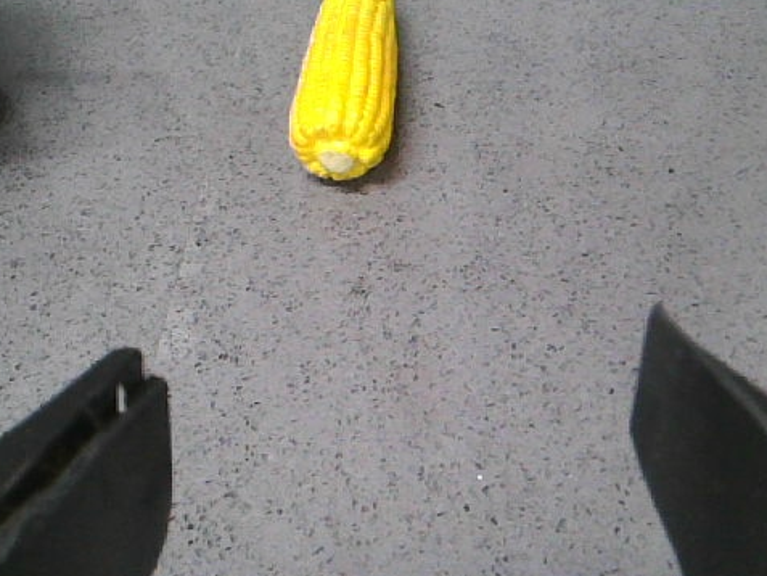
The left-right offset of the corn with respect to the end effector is 24 millimetres to the left.
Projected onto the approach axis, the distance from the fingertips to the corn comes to 267 millimetres.
